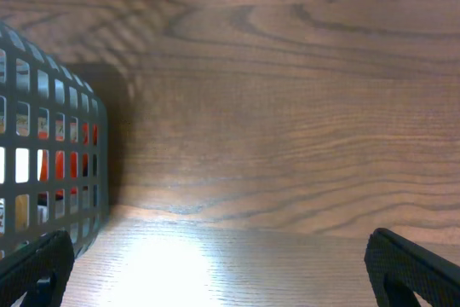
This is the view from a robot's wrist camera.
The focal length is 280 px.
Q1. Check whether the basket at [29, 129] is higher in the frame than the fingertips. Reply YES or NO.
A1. YES

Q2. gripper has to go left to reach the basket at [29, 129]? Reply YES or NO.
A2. YES

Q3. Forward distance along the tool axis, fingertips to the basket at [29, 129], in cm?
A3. 13.2

